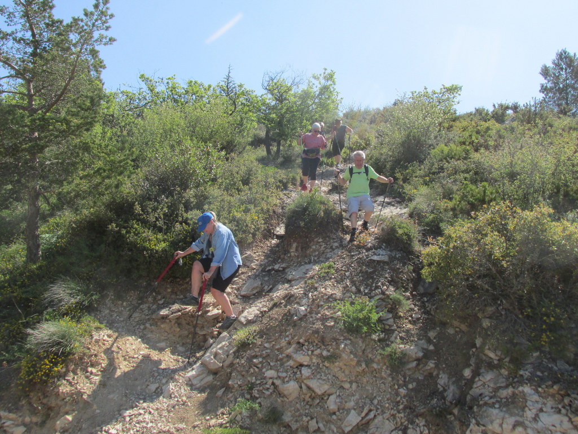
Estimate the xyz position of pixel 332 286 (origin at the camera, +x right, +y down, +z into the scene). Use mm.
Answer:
(732, 1161, 6133)

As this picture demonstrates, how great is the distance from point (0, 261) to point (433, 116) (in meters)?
12.9

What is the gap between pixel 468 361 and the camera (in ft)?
15.5

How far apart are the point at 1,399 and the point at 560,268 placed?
322 inches

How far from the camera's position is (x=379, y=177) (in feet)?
24.4

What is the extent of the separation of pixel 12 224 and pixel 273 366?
1328 centimetres

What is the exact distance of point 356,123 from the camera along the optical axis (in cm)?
1973

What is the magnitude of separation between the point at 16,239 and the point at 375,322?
12173 mm

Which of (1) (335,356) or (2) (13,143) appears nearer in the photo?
(1) (335,356)

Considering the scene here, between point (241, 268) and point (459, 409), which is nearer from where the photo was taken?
point (459, 409)

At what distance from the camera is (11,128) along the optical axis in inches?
269

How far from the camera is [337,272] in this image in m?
6.43

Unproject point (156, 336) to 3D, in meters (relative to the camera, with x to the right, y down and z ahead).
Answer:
(-2.39, 2.15, 6.60)

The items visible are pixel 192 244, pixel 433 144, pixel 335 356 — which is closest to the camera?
pixel 335 356

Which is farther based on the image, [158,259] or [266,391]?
[158,259]

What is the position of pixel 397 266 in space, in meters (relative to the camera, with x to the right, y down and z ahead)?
(1.84, 0.84, 6.21)

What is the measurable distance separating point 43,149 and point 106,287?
2979mm

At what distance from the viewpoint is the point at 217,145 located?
38.6 feet

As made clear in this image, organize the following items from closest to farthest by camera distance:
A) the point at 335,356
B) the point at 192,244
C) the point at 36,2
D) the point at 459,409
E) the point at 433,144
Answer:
the point at 459,409 → the point at 335,356 → the point at 192,244 → the point at 36,2 → the point at 433,144

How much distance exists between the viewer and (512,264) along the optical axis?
4703 millimetres

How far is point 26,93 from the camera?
7504 millimetres

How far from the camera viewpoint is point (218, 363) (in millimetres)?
5695

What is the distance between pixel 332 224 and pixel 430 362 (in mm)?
3620
